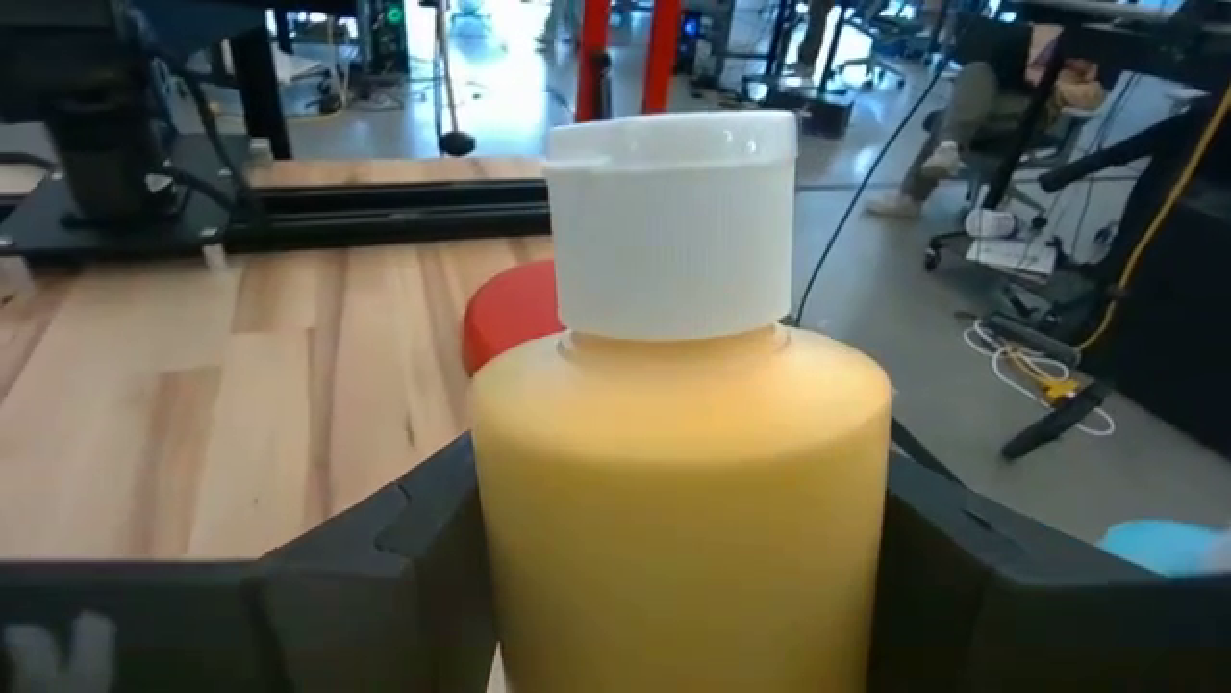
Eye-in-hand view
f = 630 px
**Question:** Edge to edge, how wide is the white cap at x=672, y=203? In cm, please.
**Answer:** about 2.8 cm

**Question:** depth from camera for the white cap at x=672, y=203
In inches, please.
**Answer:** about 2.6 in

